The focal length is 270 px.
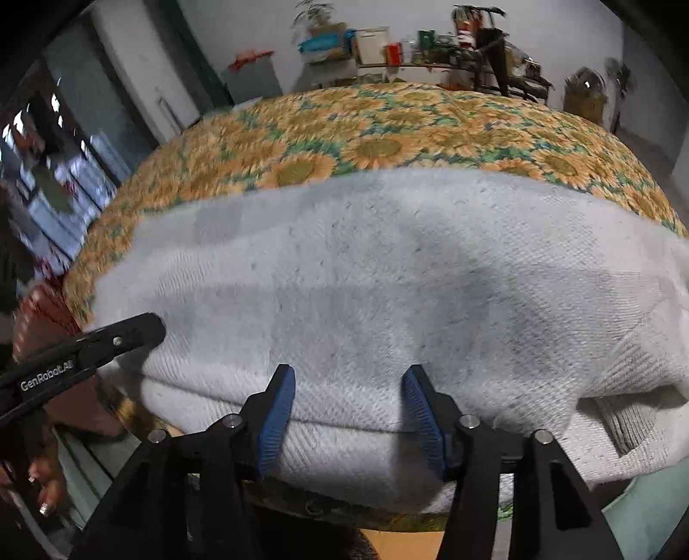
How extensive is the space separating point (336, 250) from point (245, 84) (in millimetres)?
2872

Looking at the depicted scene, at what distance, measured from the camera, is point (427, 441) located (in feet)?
0.251

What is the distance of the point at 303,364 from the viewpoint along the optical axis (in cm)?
11.8

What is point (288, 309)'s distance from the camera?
0.134 meters

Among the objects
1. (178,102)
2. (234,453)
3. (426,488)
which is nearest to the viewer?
(234,453)

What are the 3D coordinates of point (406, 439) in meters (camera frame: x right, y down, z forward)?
(0.025, 0.058, 0.098)

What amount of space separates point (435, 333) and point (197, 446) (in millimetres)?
103

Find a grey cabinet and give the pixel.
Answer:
(254,78)

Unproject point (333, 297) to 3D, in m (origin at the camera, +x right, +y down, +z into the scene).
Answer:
(-0.006, -0.001, 0.131)

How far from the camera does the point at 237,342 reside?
13.1cm

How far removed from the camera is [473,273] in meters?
0.116

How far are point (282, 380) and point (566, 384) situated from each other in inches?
4.80

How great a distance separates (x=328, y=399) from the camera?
10.8 centimetres

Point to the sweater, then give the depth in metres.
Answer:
(387, 267), 0.131 metres

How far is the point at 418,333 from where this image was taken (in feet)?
0.376

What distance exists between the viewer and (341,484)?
96mm

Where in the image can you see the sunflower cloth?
(379,129)

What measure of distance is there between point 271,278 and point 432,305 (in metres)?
0.087

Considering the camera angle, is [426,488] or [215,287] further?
[215,287]

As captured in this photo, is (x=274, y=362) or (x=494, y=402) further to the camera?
(x=274, y=362)
